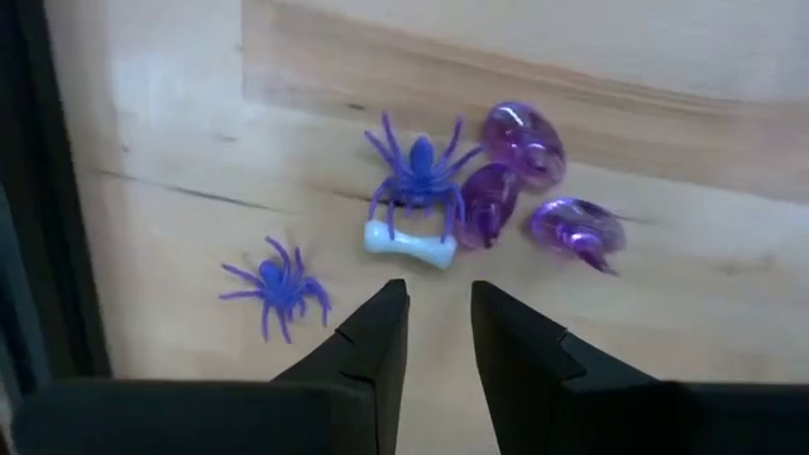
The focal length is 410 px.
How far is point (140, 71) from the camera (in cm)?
10.0
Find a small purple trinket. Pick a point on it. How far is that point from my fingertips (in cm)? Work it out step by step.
Where the fingertips would meet: pixel (445, 302), depth ≈ 11.0 cm
Small purple trinket: pixel (574, 226), depth ≈ 10.4 cm
Ahead = object depth - fingertip depth = 10.4 - 11.0 = -0.6 cm
Right of the fingertips ≈ 3.2 cm
Down from the fingertips ≈ -2.0 cm
Distance = sqrt(ahead^2 + right^2 + down^2) = sqrt((-0.6)^2 + 3.2^2 + (-2.0)^2) = 3.8 cm
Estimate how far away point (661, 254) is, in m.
0.105
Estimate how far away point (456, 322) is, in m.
0.121
